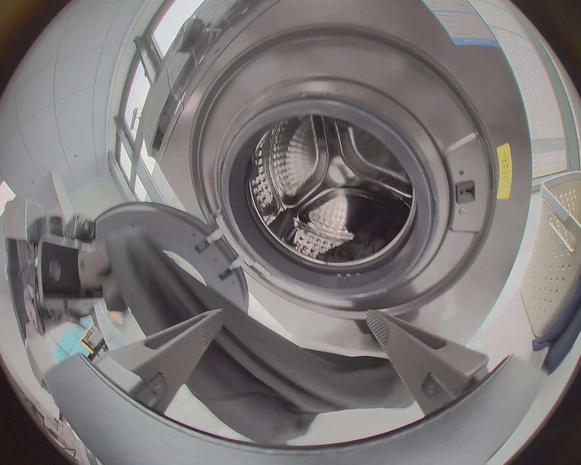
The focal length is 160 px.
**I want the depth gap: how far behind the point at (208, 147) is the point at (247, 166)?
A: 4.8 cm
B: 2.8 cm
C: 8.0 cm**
A

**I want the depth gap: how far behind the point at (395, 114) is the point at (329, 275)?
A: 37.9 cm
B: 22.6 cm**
B

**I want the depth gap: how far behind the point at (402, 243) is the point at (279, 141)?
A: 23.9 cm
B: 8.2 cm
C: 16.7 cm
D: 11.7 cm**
A

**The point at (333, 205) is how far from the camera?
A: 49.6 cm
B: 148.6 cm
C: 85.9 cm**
A

